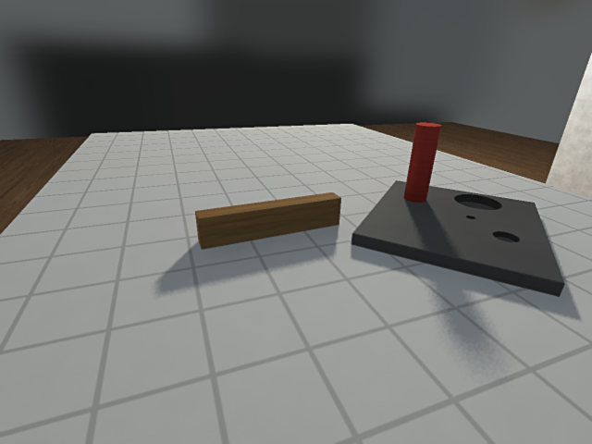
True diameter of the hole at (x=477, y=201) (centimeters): 4
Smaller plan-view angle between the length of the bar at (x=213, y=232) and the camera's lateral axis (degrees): 24
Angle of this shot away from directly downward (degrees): 65
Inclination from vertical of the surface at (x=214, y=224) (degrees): 0
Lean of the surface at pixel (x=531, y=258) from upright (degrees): 90
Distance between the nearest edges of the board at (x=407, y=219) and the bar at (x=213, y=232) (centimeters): 2
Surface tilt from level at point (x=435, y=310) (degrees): 0
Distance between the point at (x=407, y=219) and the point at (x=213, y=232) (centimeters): 15
